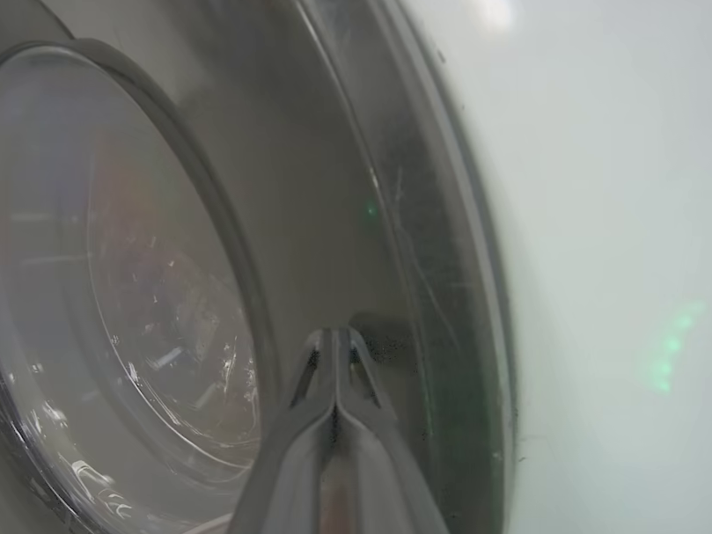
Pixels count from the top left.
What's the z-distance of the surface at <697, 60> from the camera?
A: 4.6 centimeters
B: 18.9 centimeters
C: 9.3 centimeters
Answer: C
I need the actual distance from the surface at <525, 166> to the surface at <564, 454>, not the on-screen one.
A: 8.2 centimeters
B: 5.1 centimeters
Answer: A
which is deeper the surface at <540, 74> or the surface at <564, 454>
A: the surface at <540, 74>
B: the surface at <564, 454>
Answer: B
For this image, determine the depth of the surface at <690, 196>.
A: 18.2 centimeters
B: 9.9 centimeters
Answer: B
